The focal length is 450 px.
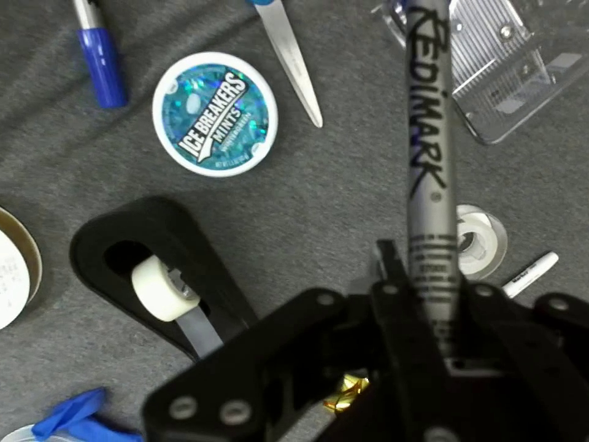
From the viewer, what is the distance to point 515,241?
13.96 inches

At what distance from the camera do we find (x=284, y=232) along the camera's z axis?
33.8 cm

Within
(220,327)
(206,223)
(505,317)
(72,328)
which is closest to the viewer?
(505,317)

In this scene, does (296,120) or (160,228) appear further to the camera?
(296,120)

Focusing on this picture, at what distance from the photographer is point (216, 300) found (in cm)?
30.3

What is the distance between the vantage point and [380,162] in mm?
324

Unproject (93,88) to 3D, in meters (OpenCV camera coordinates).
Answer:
(-0.126, -0.084, 0.298)

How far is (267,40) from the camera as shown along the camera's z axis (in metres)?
0.29

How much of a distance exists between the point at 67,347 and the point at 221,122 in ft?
0.70

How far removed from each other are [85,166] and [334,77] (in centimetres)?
17.7

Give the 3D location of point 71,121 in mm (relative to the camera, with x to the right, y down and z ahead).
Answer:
(-143, -64, 304)

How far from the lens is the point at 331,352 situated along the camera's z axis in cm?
11.7

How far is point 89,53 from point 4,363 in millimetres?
243

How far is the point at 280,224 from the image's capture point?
336 mm

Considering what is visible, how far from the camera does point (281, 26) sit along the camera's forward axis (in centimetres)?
28.5

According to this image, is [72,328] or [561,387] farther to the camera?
[72,328]

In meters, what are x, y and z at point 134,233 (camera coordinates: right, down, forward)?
(-0.092, 0.007, 0.269)

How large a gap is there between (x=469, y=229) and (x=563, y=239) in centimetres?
9.8

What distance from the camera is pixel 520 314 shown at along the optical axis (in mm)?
114

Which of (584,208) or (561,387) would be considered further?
(584,208)

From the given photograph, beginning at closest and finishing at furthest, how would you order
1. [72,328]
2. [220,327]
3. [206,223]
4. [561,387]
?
[561,387] < [220,327] < [206,223] < [72,328]

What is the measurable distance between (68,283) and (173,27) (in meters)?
0.20

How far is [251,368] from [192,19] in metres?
0.25
